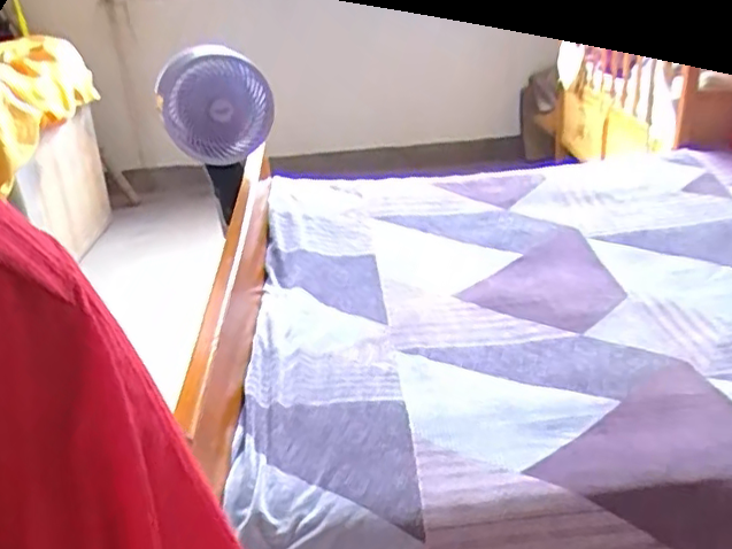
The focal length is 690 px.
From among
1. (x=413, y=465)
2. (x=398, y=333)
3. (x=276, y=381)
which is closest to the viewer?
(x=413, y=465)

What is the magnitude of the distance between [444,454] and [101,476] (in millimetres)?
914

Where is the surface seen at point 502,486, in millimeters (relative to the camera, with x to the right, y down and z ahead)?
(196, 304, 992)

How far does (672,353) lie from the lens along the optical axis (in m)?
1.298

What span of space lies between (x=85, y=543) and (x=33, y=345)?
0.181 feet

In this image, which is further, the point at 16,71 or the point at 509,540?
the point at 16,71

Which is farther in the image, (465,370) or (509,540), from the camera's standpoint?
(465,370)

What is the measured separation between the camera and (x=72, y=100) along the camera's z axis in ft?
7.889

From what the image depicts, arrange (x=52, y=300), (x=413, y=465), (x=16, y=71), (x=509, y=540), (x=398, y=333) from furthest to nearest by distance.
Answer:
(x=16, y=71), (x=398, y=333), (x=413, y=465), (x=509, y=540), (x=52, y=300)

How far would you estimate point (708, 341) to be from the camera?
4.325ft

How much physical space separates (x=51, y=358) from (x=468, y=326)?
1260 millimetres

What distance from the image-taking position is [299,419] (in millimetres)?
1144

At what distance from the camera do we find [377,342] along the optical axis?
4.494 feet

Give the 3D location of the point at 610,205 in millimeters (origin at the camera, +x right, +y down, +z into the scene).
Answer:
(586, -167, 1655)

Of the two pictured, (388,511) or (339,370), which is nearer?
(388,511)

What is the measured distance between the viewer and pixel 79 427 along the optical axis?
0.185m

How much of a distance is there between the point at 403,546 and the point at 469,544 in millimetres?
87

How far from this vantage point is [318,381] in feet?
4.125

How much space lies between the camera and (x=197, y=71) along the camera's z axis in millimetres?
1475

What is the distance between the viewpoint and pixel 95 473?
0.187 metres

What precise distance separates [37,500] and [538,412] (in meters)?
1.068

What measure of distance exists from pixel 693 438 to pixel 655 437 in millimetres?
55

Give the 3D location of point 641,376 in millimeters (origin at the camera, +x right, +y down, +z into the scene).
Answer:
(486, 179, 1218)
